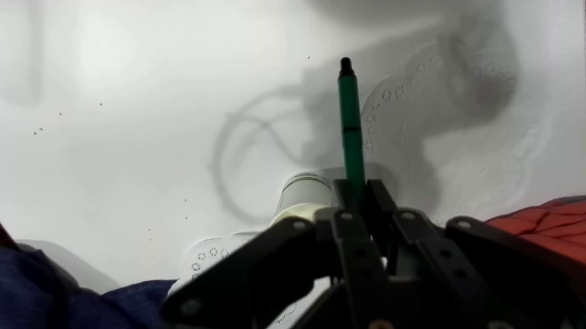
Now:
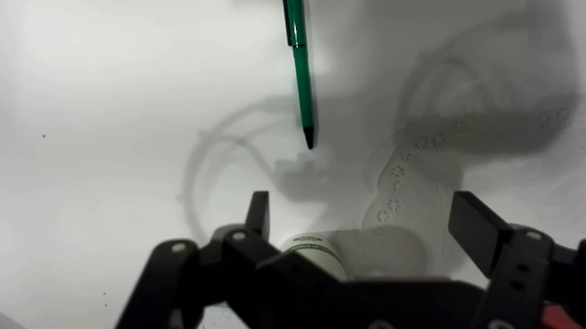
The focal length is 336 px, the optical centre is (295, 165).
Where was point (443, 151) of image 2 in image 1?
[404, 100]
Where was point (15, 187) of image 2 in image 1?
[79, 146]
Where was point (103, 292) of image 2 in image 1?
[148, 228]
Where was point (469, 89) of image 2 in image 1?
[419, 52]
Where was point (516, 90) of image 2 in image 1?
[454, 51]
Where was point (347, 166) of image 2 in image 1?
[332, 116]
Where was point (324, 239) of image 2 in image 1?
[317, 174]
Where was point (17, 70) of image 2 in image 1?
[80, 54]
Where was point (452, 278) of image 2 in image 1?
[418, 202]
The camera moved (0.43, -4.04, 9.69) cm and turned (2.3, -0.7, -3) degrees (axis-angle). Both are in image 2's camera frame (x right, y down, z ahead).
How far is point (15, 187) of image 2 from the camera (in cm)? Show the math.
Match in image 1: (79, 146)
Lens distortion: small
Without the rotation = (79, 146) rotated by (-2.3, 0.7, 3) degrees = (86, 149)
Shift in x = 86 − 15 = 71 px
Pixels from centre = 86 − 295 = -209 px
Depth = (focal length × move right − pixels from centre × move ahead) ÷ shift = (336 × 0.43 − (-209) × 9.69) ÷ 71 = (144.48 − (-2025.21)) ÷ 71 = 2169.69 ÷ 71 = 30.6 cm
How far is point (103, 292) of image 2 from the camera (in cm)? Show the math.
Match in image 1: (148, 228)
Lens distortion: small
Without the rotation = (148, 228) rotated by (-2.3, 0.7, 3) degrees = (148, 234)
Shift in y = 234 − 292 = -58 px
Pixels from centre = 234 − 165 = 69 px
Depth = (focal length × move down − pixels from centre × move ahead) ÷ shift = (336 × (-4.04) − 69 × 9.69) ÷ (-58) = (-1357.44 − 668.61) ÷ (-58) = -2026.05 ÷ (-58) = 34.9 cm
